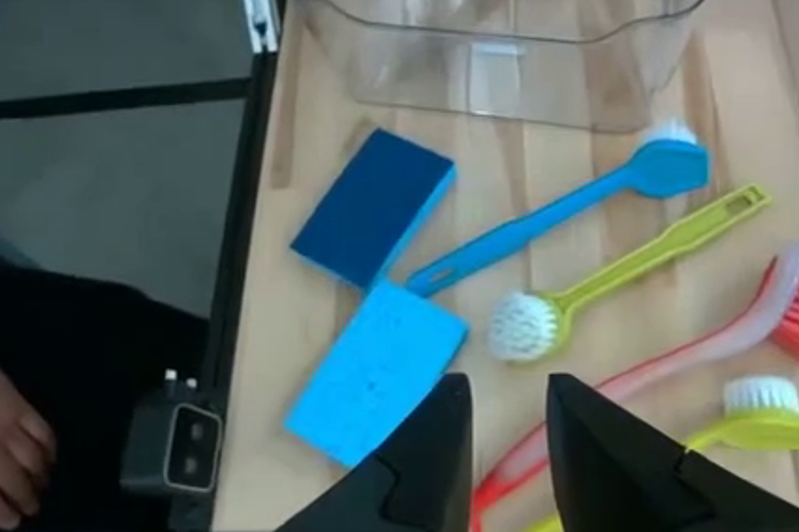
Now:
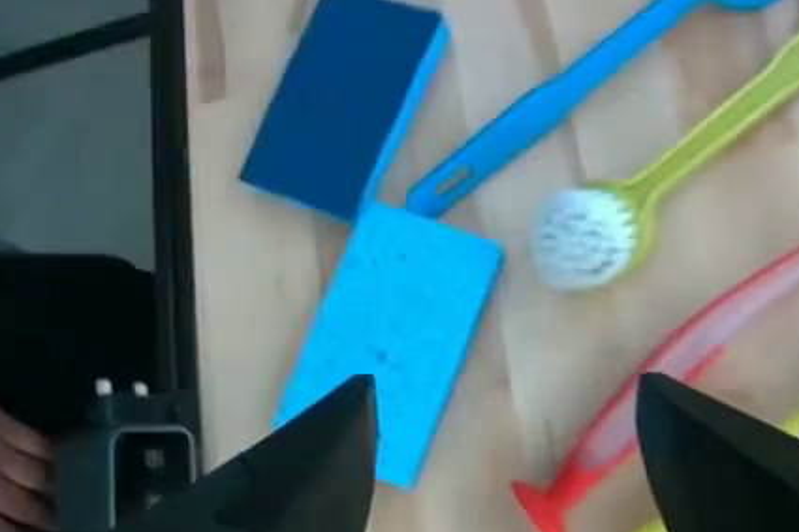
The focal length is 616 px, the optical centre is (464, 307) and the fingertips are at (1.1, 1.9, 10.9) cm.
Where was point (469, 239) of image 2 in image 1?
[445, 316]
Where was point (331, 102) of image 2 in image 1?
[366, 206]
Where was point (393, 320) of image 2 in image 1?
[384, 362]
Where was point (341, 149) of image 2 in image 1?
[367, 239]
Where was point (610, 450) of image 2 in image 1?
[520, 471]
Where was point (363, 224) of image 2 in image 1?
[374, 294]
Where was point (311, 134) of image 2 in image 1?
[348, 225]
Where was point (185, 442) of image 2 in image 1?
[215, 425]
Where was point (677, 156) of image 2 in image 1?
[593, 283]
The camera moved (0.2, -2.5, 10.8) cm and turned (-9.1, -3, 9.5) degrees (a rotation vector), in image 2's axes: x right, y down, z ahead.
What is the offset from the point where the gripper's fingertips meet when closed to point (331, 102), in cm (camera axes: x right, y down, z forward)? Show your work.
Match in image 1: (366, 206)
Lens distortion: small
Without the rotation = (366, 206) rotated by (9.1, 3, -9.5) degrees = (372, 119)
Parallax in x = 372 - 331 = 41 px
Pixels from centre = 372 - 464 = -92 px
Depth = (focal length * move right - pixels from centre * move ahead) / parallax = (616 * 0.2 - (-92) * 10.8) / 41 = (123.2 - (-993.6)) / 41 = 1116.8 / 41 = 27.2 cm
Right of the camera = (x - centre x) * depth / focal length = (331 - 464) * 27.2 / 616 = -5.9 cm
Down from the camera = (y - centre y) * depth / focal length = (102 - 307) * 27.2 / 616 = -9.1 cm
From the fingertips = (right, down, depth) - fingertips = (-5.9, -9.1, 27.2) - (1.1, 1.9, 10.9) = (-7.0, -11.0, 16.3) cm
Is that point where the fingertips would close? no
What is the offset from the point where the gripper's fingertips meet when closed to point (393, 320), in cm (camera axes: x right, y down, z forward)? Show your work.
Match in image 1: (384, 362)
Lens distortion: small
Without the rotation = (384, 362) rotated by (9.1, 3, -9.5) degrees = (419, 274)
Parallax in y = 274 - 320 = -46 px
Pixels from centre = 274 - 307 = -33 px
Depth = (focal length * move down - pixels from centre * move ahead) / parallax = (616 * (-2.5) - (-33) * 10.8) / (-46) = (-1540 - (-356.4)) / (-46) = -1183.6 / (-46) = 25.7 cm
Right of the camera = (x - centre x) * depth / focal length = (393 - 464) * 25.7 / 616 = -3.0 cm
Down from the camera = (y - centre y) * depth / focal length = (320 - 307) * 25.7 / 616 = 0.5 cm
From the fingertips = (right, down, depth) - fingertips = (-3.0, 0.5, 25.7) - (1.1, 1.9, 10.9) = (-4.1, -1.4, 14.8) cm
Is that point where the fingertips would close? no
